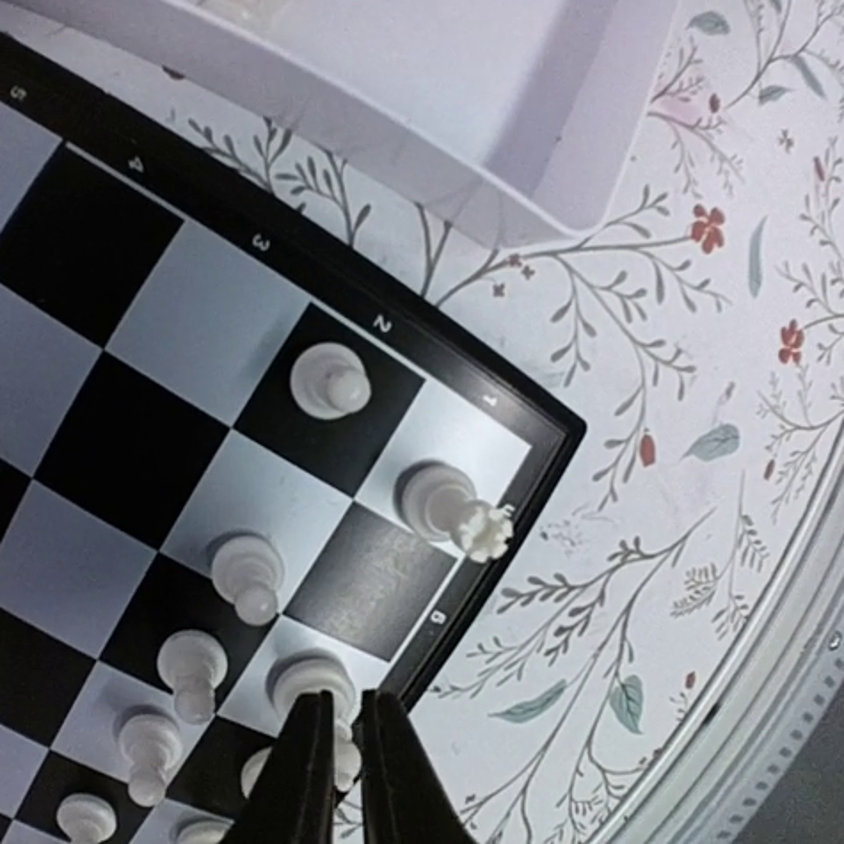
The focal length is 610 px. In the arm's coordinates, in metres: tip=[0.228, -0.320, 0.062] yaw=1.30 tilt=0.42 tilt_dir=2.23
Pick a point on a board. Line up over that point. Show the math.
Board: at (86, 240)
Where the gripper would land: (303, 614)
Error right in the picture ≈ -0.045 m
Error up in the picture ≈ 0.083 m
Picture right, in the arm's axes = (cos(yaw), sin(yaw)) = (cos(1.30), sin(1.30)) = (0.267, 0.964)
Picture up, in the arm's axes = (-sin(yaw), cos(yaw)) = (-0.964, 0.267)
Move = error right × picture right + error up × picture up = -0.045 × (0.267, 0.964) + 0.083 × (-0.964, 0.267) = (-0.092, -0.021) m
New position = tip + move = (0.228, -0.320) + (-0.092, -0.021) = (0.136, -0.341) m
Distance to move = √((-0.092)² + (-0.021)²) = 0.094 m
Lined up before moving (within 0.02 m)? 0.094 ≥ 0.02, so no
